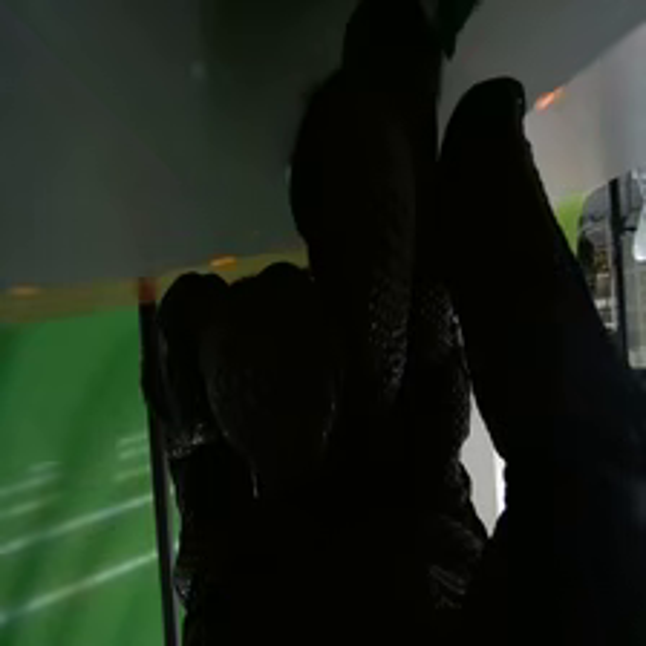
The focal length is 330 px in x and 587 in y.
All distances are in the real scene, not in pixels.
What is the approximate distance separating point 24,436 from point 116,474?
0.27m

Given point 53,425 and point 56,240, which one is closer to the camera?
point 56,240

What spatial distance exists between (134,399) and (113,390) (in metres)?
0.07

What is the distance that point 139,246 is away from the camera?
23.9 cm

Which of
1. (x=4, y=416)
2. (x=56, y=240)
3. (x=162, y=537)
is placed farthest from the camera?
(x=4, y=416)

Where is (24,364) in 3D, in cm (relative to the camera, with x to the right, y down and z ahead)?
(-98.4, 8.1, 105.4)

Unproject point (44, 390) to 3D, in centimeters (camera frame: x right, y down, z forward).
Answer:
(-93.4, 13.1, 107.1)

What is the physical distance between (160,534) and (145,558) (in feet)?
3.07

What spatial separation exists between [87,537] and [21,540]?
0.573ft

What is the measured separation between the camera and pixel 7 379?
3.394ft

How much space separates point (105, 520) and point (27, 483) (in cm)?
23.3

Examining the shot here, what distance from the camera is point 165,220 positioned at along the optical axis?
0.22m

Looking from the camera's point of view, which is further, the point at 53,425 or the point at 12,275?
the point at 53,425

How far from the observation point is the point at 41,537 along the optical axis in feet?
3.45

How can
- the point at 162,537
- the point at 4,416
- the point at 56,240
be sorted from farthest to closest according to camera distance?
the point at 4,416 > the point at 162,537 > the point at 56,240

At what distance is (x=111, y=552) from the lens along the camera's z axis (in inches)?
44.24

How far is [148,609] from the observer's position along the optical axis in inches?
45.58

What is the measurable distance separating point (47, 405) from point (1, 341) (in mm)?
169

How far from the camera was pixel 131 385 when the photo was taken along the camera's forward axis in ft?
3.83

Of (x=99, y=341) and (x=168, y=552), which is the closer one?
(x=168, y=552)

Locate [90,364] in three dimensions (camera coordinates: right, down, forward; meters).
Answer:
(-0.819, 0.086, 1.125)

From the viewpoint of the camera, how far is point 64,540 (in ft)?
3.53

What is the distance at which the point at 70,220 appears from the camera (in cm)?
19.1
